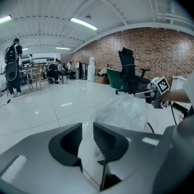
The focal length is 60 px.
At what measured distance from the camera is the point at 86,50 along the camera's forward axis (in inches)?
121.99

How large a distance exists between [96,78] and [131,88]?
1.798m

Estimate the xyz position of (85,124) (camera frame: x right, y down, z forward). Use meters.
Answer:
(-0.098, 0.250, 0.473)

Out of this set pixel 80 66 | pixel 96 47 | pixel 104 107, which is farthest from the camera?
pixel 80 66

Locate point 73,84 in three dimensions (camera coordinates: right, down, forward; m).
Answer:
(-0.841, -0.432, 1.908)

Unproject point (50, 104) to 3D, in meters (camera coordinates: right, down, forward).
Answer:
(-0.665, 0.116, 0.657)

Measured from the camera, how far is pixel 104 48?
2.303 m

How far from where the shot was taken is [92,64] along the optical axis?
2.736m

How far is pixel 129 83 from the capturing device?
1.144m

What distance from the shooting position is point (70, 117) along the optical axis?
52.2cm

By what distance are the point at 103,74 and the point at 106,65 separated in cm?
58.5

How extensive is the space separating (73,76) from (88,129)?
148.59 inches

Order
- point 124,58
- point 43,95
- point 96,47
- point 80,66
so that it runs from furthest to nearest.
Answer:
point 80,66 > point 96,47 > point 124,58 > point 43,95

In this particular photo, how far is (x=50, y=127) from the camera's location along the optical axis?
357 mm

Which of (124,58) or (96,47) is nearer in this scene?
(124,58)

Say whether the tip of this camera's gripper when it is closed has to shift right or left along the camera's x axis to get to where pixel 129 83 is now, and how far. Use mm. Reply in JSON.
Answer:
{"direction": "right", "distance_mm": 720}

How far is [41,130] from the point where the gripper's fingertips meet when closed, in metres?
0.537

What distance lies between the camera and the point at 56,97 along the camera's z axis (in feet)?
2.944

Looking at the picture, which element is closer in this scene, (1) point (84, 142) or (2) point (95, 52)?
(1) point (84, 142)

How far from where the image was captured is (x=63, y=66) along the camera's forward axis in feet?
10.132

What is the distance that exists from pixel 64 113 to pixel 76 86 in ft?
4.511

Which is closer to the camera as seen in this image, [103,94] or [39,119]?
[39,119]

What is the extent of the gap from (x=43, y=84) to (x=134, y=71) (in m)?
3.119

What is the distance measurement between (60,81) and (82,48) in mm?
3106

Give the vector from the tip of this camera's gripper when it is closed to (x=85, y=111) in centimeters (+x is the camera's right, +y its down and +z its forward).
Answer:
(-12.5, 12.0, 53.6)

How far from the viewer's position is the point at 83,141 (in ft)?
1.091

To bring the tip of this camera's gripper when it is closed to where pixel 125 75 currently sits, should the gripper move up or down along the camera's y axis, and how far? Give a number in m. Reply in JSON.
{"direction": "up", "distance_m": 0.431}
